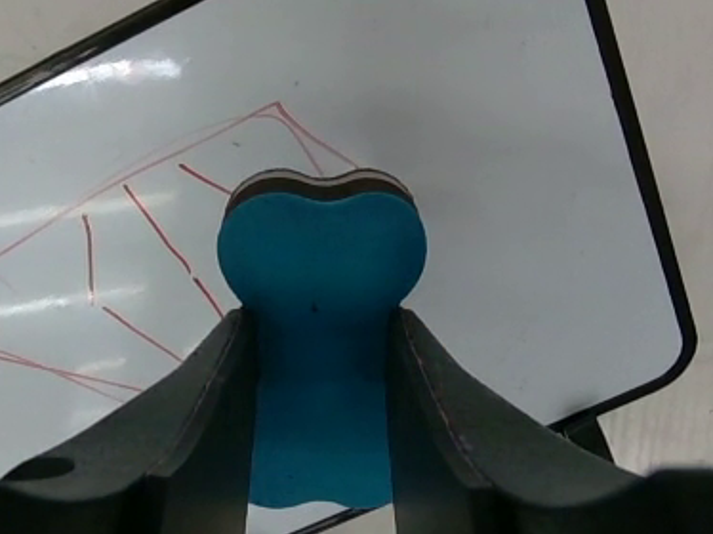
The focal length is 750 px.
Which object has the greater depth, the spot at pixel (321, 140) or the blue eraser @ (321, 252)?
spot at pixel (321, 140)
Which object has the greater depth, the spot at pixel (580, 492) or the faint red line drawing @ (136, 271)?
faint red line drawing @ (136, 271)
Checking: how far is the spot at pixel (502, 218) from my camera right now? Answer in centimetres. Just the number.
26
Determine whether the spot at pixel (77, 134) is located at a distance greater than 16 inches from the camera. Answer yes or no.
no
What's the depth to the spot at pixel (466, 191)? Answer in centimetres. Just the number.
25
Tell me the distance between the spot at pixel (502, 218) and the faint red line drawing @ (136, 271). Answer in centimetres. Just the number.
13
